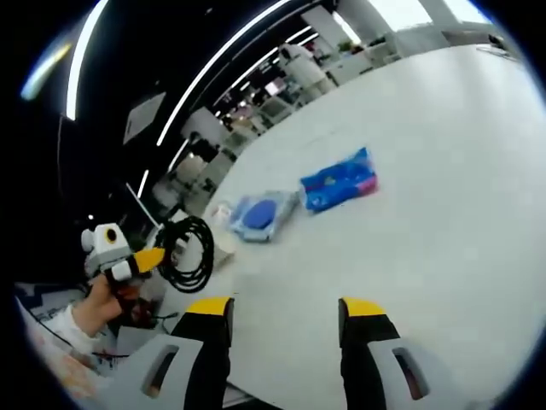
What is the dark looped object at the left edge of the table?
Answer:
It looks like a coil of black cable.
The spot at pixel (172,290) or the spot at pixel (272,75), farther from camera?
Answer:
The spot at pixel (272,75).
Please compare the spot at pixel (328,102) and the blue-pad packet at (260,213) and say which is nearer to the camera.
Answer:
The blue-pad packet at (260,213).
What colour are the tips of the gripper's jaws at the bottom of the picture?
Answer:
Yellow and black
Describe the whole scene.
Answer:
A gripper is held over a white table with a couple of small packets lying on it. At the left, a hand holds a white and yellow device beside some coiled dark cable. Behind the table is a large indoor space with long strip lights on a dark ceiling.
